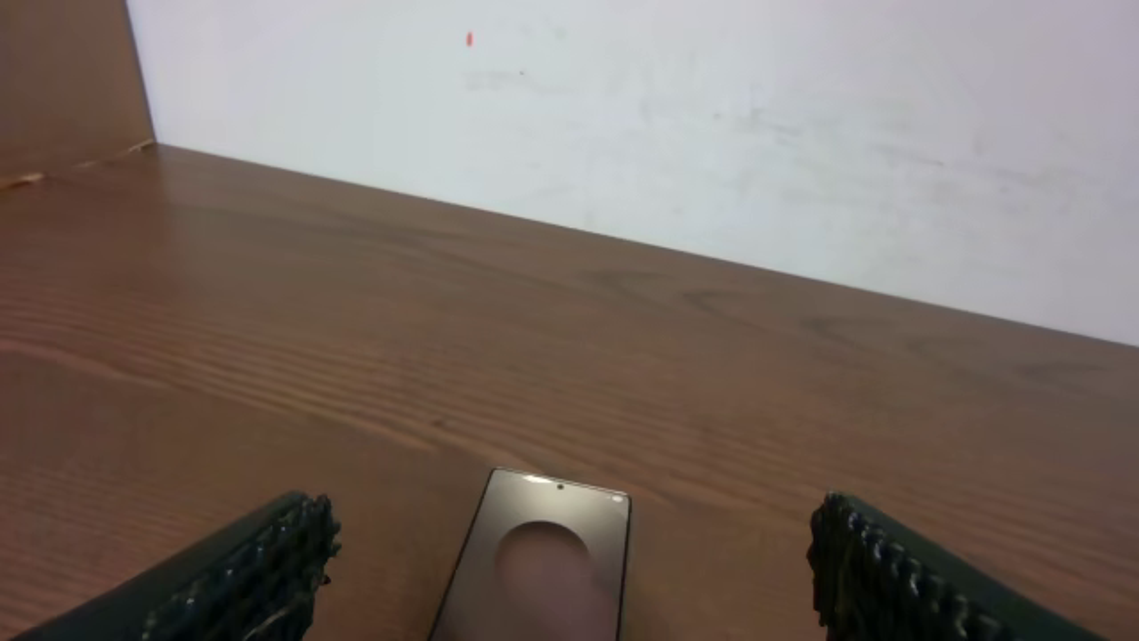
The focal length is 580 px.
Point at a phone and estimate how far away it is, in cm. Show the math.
Pixel: (536, 588)
Opposite edges: (459, 553), (624, 569)
Size in pixels = √((624 − 459)² + (569 − 553)²) = 166 px
True size ≈ 7.8 cm
Depth = focal length × true size ÷ size in pixels = 580 × 7.8 ÷ 166 = 27.3 cm
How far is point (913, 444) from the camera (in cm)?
39.5
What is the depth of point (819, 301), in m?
0.565
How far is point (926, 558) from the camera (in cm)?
7.2
